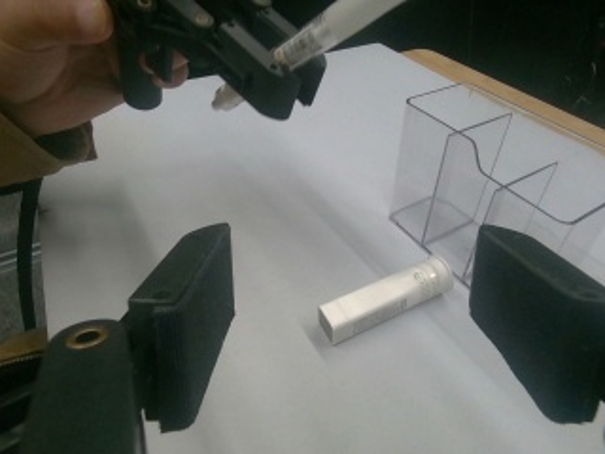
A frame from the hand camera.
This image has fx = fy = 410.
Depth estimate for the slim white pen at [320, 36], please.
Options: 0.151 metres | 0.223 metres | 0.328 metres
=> 0.151 metres
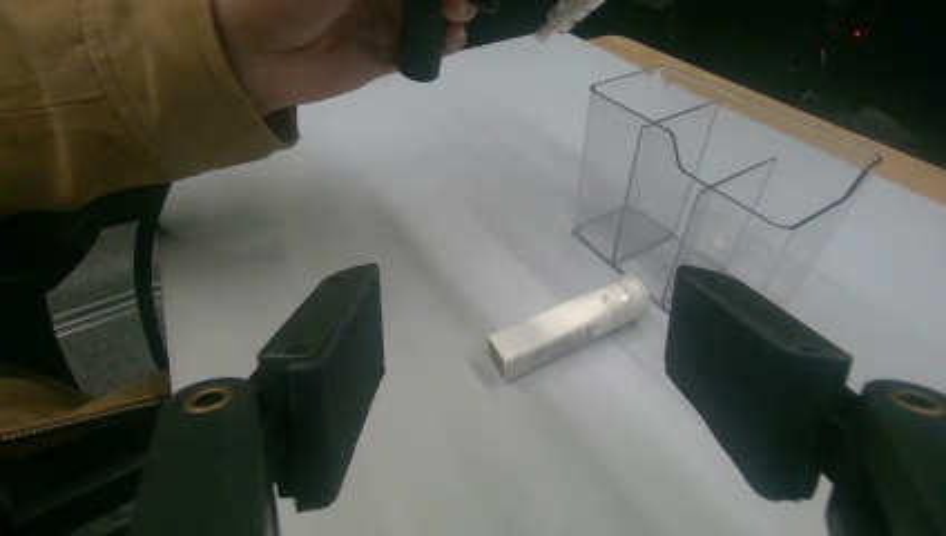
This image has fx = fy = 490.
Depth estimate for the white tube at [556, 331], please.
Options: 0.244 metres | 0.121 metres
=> 0.244 metres
